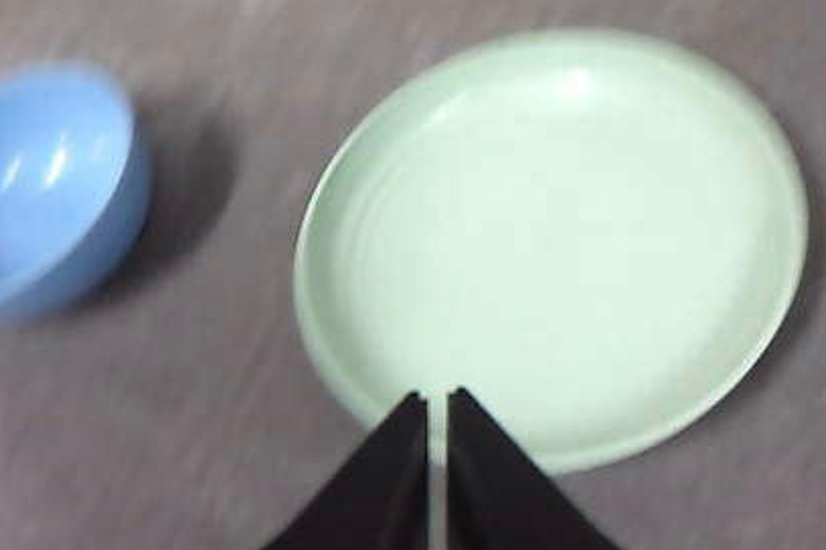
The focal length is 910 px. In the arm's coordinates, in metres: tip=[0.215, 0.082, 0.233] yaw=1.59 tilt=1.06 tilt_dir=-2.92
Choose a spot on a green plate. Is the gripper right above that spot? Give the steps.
Green plate: at (559, 235)
Where the gripper would land: below the image
Error right in the image ≈ -0.016 m
Error up in the image ≈ 0.168 m
Image right, in the arm's axes = (cos(yaw), sin(yaw)) = (cos(1.59), sin(1.59)) = (-0.019, 1.000)
Image up, in the arm's axes = (-sin(yaw), cos(yaw)) = (-1.000, -0.019)
Move = error right × image right + error up × image up = -0.016 × (-0.019, 1.000) + 0.168 × (-1.000, -0.019) = (-0.168, -0.019) m
New position = tip + move = (0.215, 0.082) + (-0.168, -0.019) = (0.047, 0.063) m
Length of the move = √((-0.168)² + (-0.019)²) = 0.169 m
Lined up (within 0.02 m)? 0.169 ≥ 0.02, so no
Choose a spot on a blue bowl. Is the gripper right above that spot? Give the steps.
Blue bowl: at (9, 193)
Where the gripper would land: below the image
Error right in the image ≈ -0.294 m
Error up in the image ≈ 0.239 m
Image right, in the arm's axes = (cos(yaw), sin(yaw)) = (cos(1.59), sin(1.59)) = (-0.019, 1.000)
Image up, in the arm's axes = (-sin(yaw), cos(yaw)) = (-1.000, -0.019)
Move = error right × image right + error up × image up = -0.294 × (-0.019, 1.000) + 0.239 × (-1.000, -0.019) = (-0.233, -0.299) m
New position = tip + move = (0.215, 0.082) + (-0.233, -0.299) = (-0.018, -0.217) m
Length of the move = √((-0.233)² + (-0.299)²) = 0.379 m
Lined up (within 0.02 m)? 0.379 ≥ 0.02, so no
